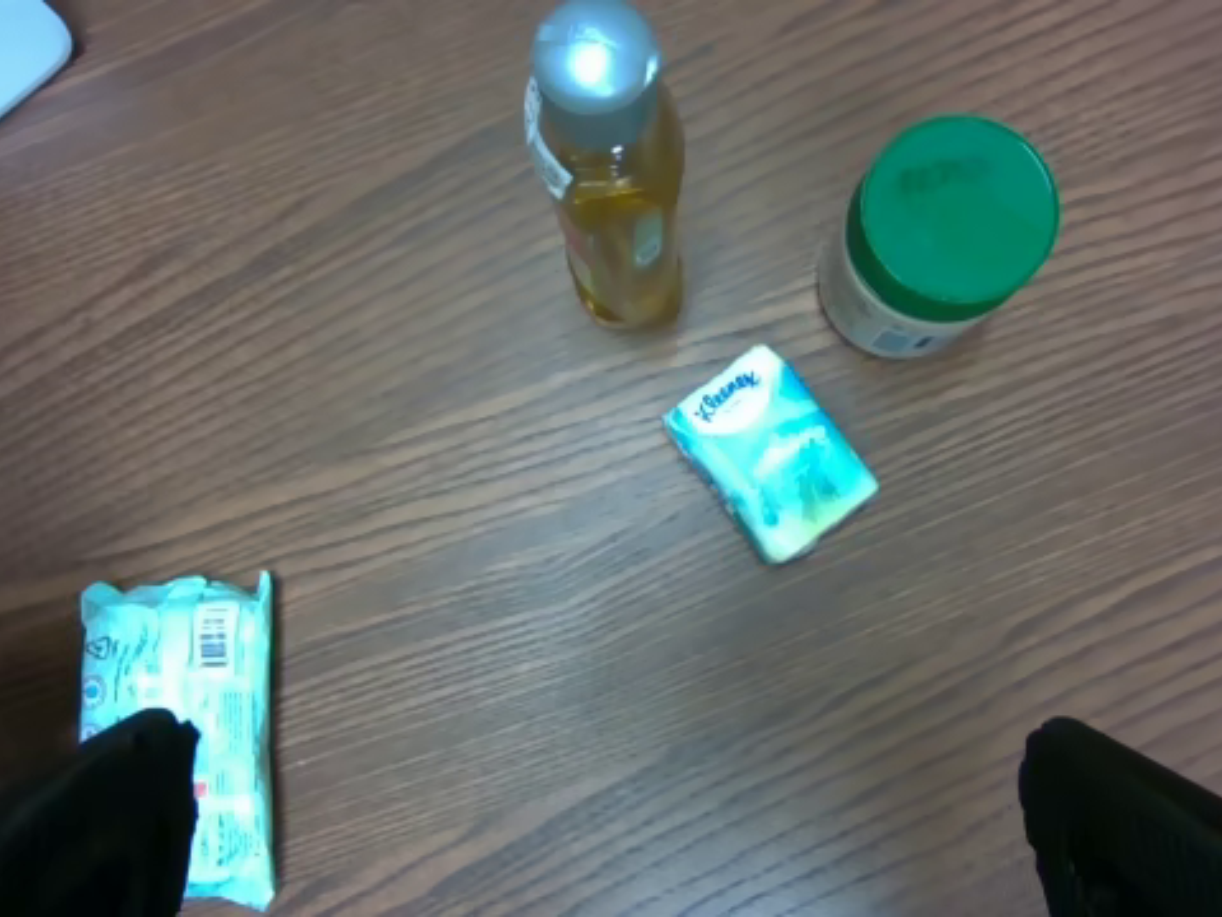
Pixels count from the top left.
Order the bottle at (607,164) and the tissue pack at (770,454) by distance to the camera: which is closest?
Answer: The bottle.
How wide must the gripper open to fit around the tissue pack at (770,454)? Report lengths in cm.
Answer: Approximately 7.3cm.
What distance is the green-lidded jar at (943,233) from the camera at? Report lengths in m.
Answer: Approximately 0.270m.
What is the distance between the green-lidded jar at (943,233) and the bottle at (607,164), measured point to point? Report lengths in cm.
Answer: Approximately 11.9cm.
